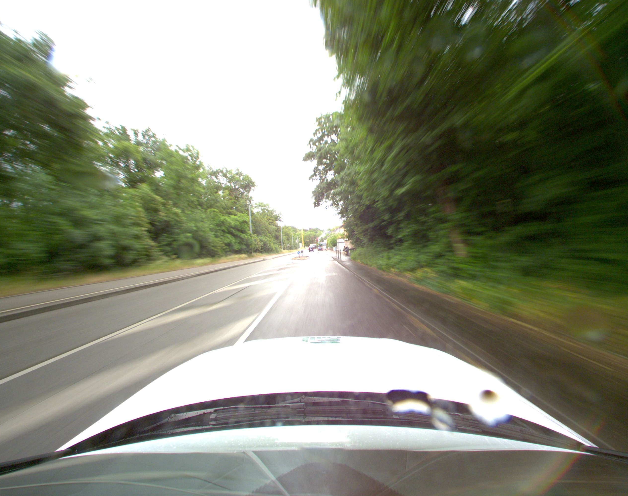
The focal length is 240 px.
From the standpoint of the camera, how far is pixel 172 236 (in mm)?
20845

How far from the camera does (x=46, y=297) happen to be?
780 centimetres

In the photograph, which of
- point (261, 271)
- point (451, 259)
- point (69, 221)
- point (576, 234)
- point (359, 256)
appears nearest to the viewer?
point (576, 234)

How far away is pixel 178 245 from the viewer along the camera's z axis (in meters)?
20.0

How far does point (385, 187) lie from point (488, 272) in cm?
439

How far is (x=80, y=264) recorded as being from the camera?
40.9 feet

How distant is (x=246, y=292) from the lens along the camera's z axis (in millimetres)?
8398

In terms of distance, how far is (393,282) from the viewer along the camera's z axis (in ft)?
29.0

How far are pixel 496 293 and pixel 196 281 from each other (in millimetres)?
11737

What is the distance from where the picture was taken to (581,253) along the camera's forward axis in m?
3.77

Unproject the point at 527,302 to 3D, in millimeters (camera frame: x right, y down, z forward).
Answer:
(3624, 913, 4022)

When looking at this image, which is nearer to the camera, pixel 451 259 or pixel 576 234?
pixel 576 234

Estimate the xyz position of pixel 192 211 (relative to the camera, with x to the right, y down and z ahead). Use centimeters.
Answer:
(-1441, -427, 2879)

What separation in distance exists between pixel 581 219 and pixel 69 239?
16.4 meters

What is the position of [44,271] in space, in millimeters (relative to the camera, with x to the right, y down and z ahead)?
(-10989, 958, 9999)

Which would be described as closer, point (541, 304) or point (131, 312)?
point (541, 304)

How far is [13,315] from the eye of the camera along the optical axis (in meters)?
5.67

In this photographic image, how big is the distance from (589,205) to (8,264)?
55.2 feet

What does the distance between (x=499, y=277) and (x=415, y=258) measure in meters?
3.93

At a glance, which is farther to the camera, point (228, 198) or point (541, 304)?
point (228, 198)

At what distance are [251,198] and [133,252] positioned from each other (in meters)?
40.2

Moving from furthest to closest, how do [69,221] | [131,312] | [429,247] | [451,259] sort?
[69,221] → [429,247] → [451,259] → [131,312]

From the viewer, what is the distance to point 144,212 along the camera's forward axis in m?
18.6
